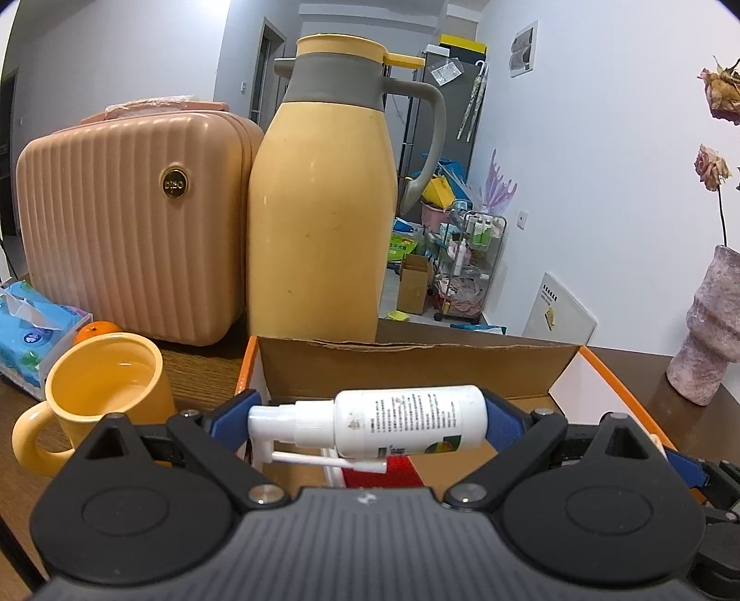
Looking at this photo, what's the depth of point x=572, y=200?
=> Somewhere near 115.8 centimeters.
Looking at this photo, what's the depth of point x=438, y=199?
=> Somewhere near 234.8 centimeters.
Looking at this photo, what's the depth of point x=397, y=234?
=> Somewhere near 265.0 centimeters.
